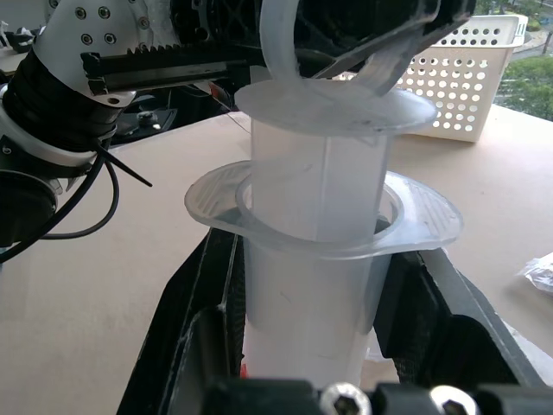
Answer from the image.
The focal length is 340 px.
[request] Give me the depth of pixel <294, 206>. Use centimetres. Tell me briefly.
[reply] Somewhere near 6.6 centimeters.
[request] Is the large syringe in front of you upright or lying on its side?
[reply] Upright
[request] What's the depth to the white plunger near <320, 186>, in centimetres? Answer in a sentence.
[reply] The depth is 6.2 centimeters.
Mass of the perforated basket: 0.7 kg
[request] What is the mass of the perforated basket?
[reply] 0.7 kg
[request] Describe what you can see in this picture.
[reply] A large translucent plastic syringe stands upright between black gripper fingers, with another robot arm's black gripper at its top and a pale holed basket on the light-coloured table behind.
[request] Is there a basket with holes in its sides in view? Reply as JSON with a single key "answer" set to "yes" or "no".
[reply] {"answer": "yes"}
